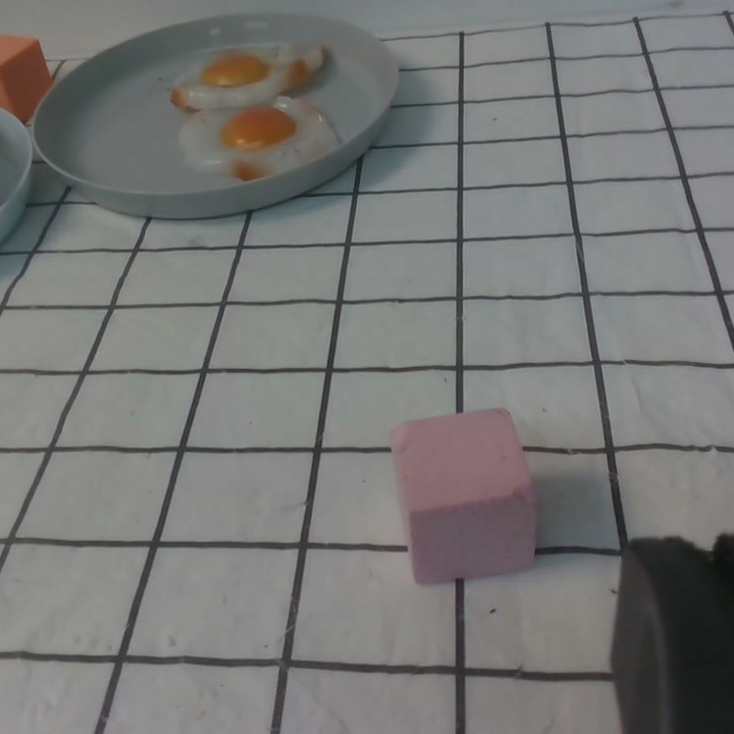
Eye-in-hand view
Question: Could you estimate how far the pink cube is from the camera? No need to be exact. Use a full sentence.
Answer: The camera sees the pink cube at a depth of 10 inches.

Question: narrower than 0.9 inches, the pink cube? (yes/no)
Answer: No

